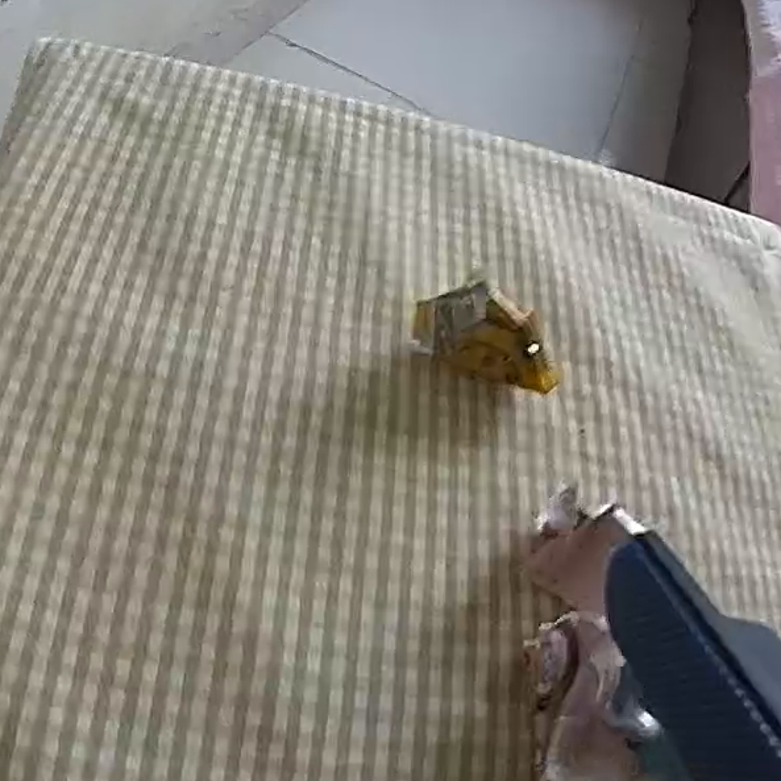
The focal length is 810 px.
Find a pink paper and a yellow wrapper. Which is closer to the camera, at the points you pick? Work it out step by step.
Pink paper: pixel (570, 541), depth ≈ 31.8 cm
Yellow wrapper: pixel (485, 337), depth ≈ 37.7 cm
Compare the depths: 31.8 < 37.7
Closer: pink paper
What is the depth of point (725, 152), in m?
1.136
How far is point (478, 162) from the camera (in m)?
0.495
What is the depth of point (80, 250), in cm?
39.1
